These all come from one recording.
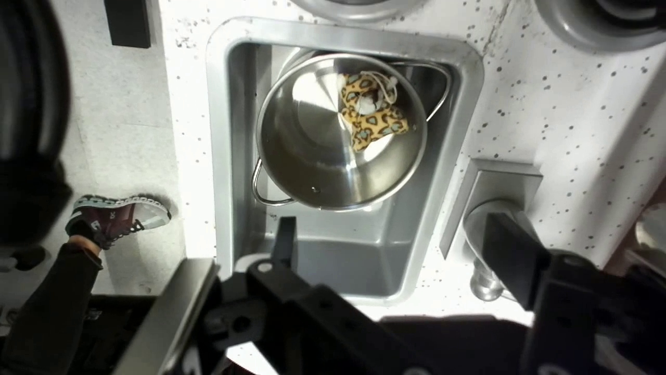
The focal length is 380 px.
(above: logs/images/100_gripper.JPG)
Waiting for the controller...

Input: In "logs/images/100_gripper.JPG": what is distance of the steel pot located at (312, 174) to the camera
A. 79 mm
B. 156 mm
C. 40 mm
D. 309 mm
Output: D
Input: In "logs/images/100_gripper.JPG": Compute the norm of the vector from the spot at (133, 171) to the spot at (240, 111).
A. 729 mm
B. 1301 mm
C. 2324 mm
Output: A
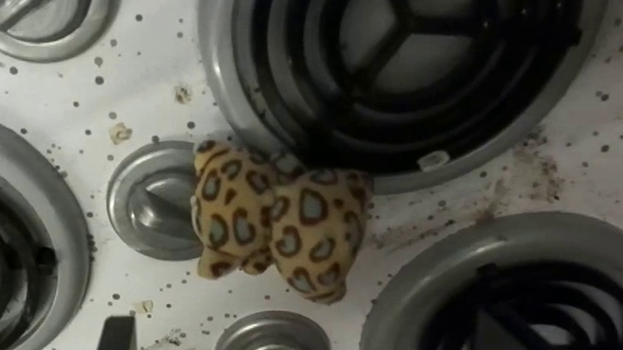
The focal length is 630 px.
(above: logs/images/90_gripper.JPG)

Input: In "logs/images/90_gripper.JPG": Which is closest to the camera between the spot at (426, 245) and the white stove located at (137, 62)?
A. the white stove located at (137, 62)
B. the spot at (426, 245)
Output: A
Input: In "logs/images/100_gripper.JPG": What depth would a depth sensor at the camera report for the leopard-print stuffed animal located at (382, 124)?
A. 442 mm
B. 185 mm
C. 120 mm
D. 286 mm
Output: D
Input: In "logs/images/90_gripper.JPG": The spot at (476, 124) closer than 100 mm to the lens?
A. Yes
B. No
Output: B
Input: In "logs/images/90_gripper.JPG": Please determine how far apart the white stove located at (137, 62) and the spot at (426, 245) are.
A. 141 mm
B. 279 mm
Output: A
